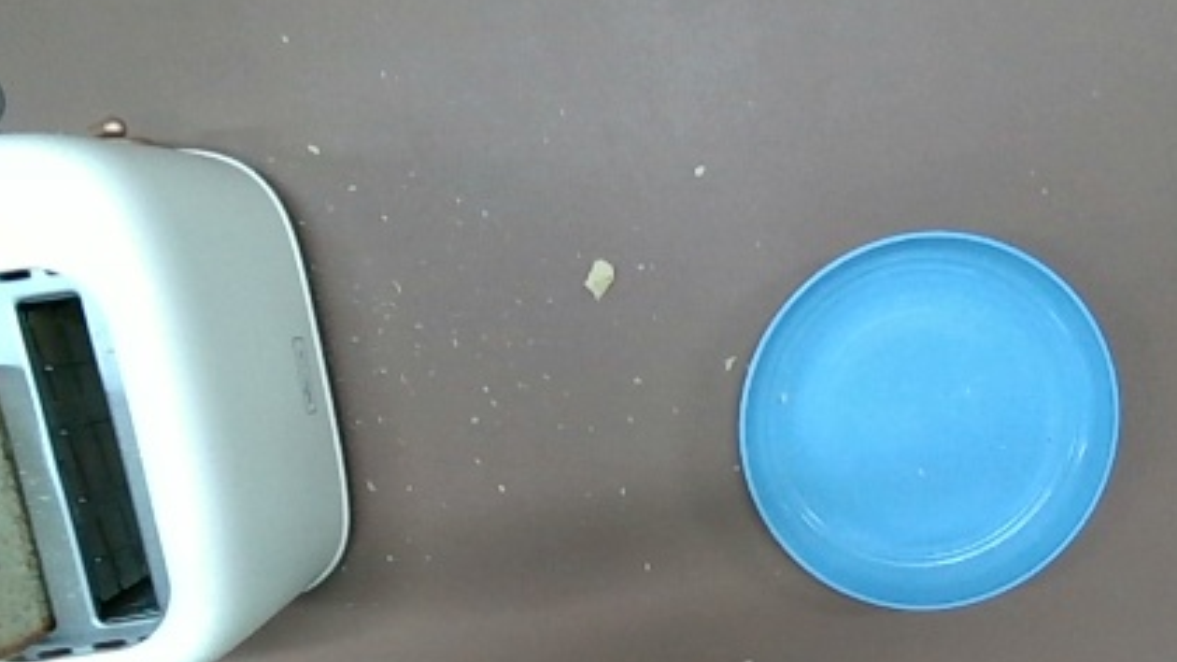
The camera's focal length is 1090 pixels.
Please work out how wide the blue plate at (928, 408) is. Answer in centimeters.
19.8 centimetres.
The toaster at (127, 284) or the blue plate at (928, 408), which one's closer?
The toaster.
how far apart the blue plate at (928, 408) and the toaster at (127, 284)
Answer in centimeters.
37.8 centimetres.
